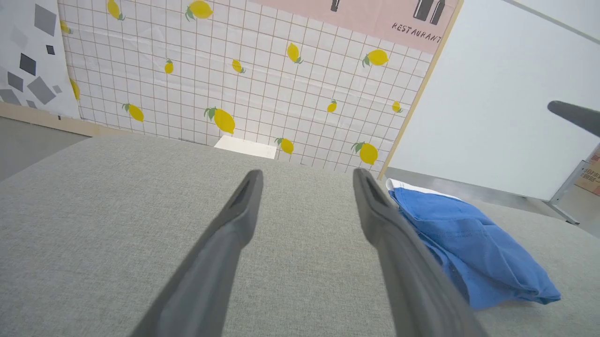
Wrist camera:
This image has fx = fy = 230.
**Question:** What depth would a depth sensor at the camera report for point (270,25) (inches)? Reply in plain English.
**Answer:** That's 28.4 inches.

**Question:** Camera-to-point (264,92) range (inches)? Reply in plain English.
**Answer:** The camera is 32.5 inches from point (264,92).

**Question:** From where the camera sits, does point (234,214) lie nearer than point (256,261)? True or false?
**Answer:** true

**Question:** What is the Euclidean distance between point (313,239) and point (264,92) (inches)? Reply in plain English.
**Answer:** My estimate is 26.5 inches.

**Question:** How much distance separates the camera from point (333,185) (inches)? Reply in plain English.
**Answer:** It's about 15.0 inches away.

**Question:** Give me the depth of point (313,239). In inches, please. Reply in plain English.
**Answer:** Looks like 10.1 inches.

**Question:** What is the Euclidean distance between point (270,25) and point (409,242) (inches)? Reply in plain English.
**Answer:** Looks like 31.6 inches.

